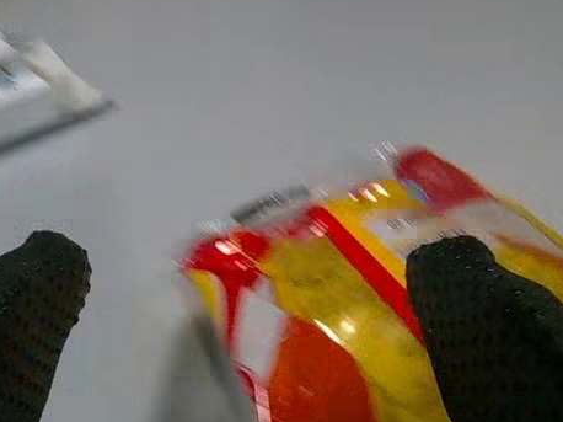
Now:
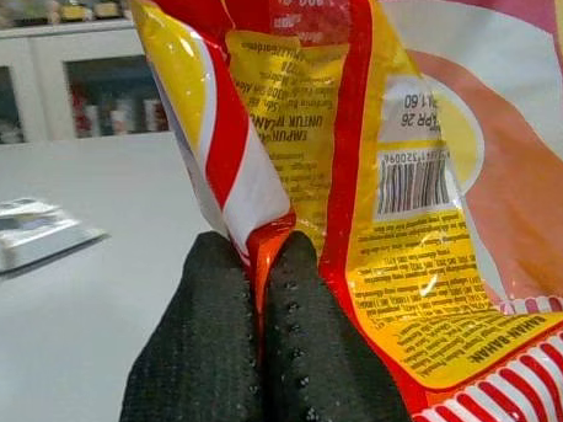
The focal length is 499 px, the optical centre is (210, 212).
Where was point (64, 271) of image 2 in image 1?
[17, 176]
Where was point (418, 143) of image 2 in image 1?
out of view
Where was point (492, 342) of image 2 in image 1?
out of view
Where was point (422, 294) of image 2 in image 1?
out of view
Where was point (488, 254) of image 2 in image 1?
out of view
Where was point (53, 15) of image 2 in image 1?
out of view
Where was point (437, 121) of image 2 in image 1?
out of view
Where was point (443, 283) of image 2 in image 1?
out of view
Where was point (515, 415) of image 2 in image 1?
out of view
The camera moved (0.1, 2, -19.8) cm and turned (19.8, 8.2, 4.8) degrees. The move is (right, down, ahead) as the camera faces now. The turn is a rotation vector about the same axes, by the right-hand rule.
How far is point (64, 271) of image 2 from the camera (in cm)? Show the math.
In image 1: (17, 176)
Lens distortion: small
Corrected for the turn = (17, 176) rotated by (-19.8, -8.2, -4.8) degrees = (-77, 378)
Parallax in x = -77 - 64 = -141 px
Pixels from centre = -77 - 210 = -287 px
Depth = (focal length * move right - pixels from centre * move ahead) / parallax = (499 * 0.1 - (-287) * (-19.8)) / (-141) = (49.9 - 5682.6) / (-141) = -5632.7 / (-141) = 39.9 cm
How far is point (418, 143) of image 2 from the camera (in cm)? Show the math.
In image 1: out of view, so can't triangulate
Depth ≈ 13.6 cm
